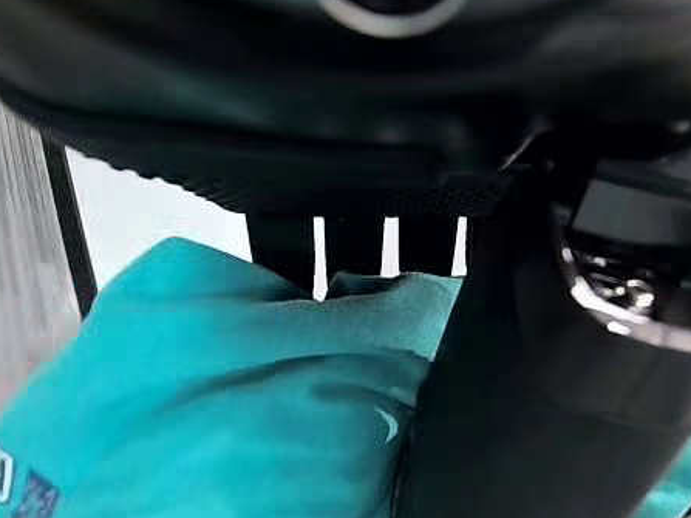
How far apart are the spot at pixel (645,478) and the spot at pixel (61,139) in real space, point to point? Roughly is fine.
Answer: around 10 cm
What's the depth to the spot at pixel (110,475)? Roughly is fine.
Answer: around 11 cm
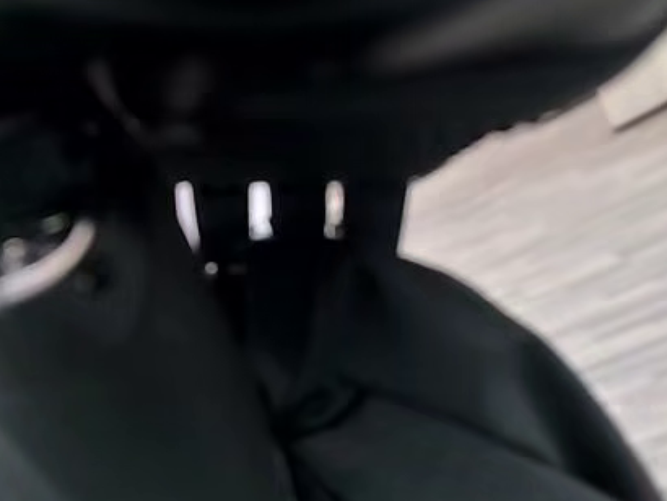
How far apart are the spot at pixel (472,303) and the spot at pixel (166,246) in real space, point to point? Roughly is fine.
Answer: around 6 cm
What's the depth to the spot at pixel (178,477)? Roughly is fine.
Answer: around 7 cm
